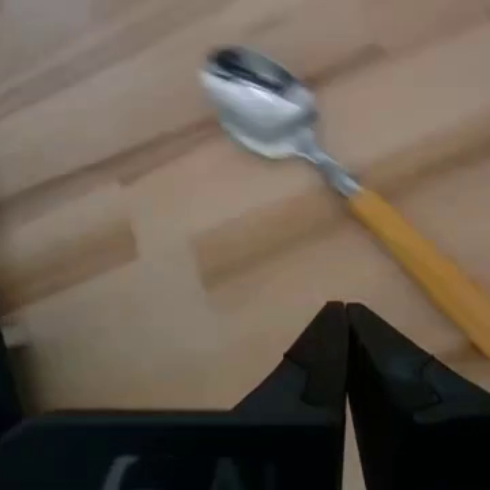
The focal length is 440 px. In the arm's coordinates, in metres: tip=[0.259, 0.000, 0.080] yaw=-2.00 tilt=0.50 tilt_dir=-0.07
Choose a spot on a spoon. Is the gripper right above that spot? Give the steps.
Spoon: pixel (345, 191)
Where the gripper would land: (370, 316)
Error right in the picture ≈ -0.011 m
Error up in the picture ≈ 0.058 m
Picture right, in the arm's axes = (cos(yaw), sin(yaw)) = (cos(-2.00), sin(-2.00)) = (-0.416, -0.909)
Picture up, in the arm's axes = (-sin(yaw), cos(yaw)) = (0.909, -0.416)
Move = error right × picture right + error up × picture up = -0.011 × (-0.416, -0.909) + 0.058 × (0.909, -0.416) = (0.057, -0.014) m
Goal = tip + move = (0.259, 0.000) + (0.057, -0.014) = (0.316, -0.014) m
Length of the move = √(0.057² + (-0.014)²) = 0.059 m
Lined up (within 0.02 m)? 0.059 ≥ 0.02, so no
